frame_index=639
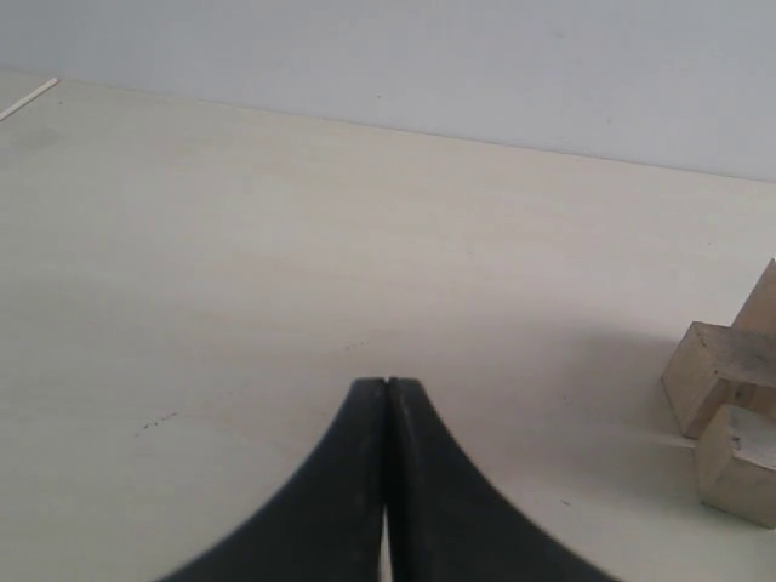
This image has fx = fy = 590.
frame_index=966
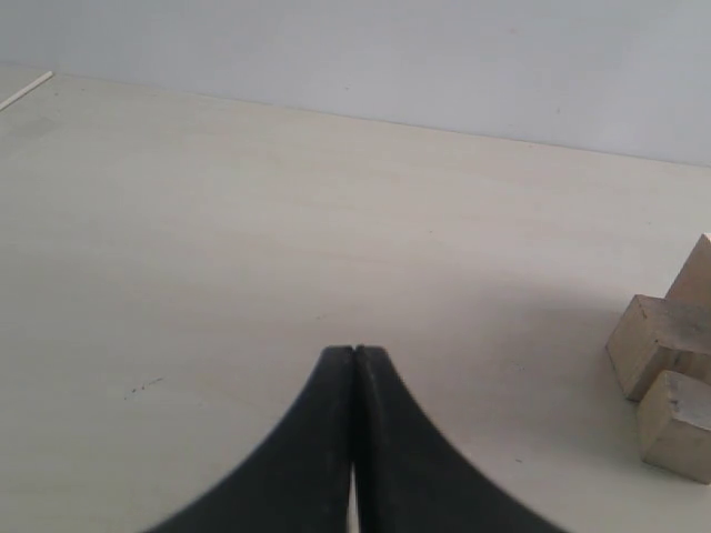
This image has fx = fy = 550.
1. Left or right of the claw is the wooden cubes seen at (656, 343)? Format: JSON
{"result": "right"}
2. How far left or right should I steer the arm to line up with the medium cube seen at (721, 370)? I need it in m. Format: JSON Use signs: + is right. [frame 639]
{"right_m": 0.184}
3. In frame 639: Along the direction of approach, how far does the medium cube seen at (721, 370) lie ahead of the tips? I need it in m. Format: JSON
{"result_m": 0.191}
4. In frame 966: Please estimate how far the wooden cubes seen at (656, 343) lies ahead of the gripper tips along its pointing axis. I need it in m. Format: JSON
{"result_m": 0.189}
